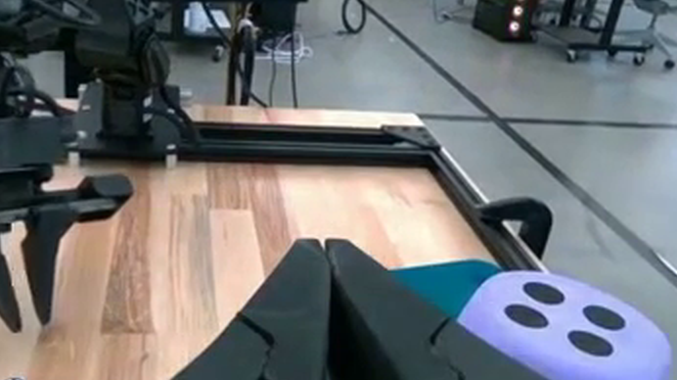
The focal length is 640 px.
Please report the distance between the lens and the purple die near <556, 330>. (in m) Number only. 0.28
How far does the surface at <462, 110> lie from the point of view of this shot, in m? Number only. 3.48
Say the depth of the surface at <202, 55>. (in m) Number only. 3.45
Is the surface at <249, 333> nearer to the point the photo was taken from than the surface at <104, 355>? yes
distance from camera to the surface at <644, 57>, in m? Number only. 5.01
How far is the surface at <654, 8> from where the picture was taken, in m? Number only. 4.74
